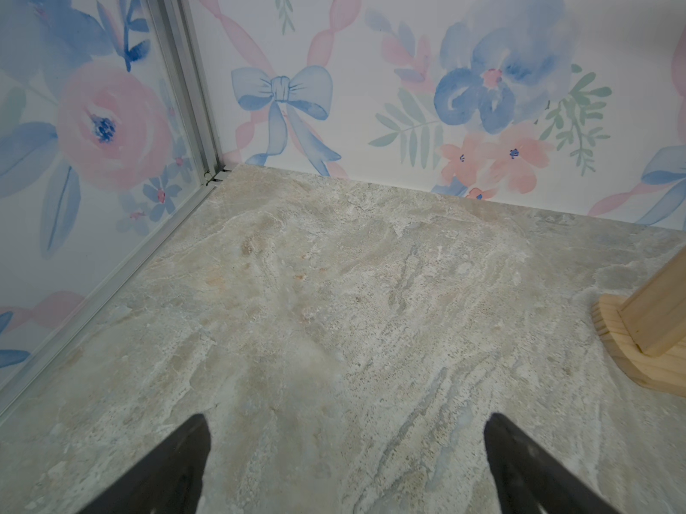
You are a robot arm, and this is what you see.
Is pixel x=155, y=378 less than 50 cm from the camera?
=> Yes.
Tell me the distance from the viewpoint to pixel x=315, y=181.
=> Approx. 42.6 cm.
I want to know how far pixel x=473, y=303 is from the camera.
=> Approx. 28.3 cm.
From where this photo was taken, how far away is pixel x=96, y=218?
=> Approx. 32.0 cm.
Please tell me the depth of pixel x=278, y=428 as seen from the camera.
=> Approx. 19.8 cm.
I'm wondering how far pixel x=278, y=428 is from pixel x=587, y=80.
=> Approx. 47.0 cm.
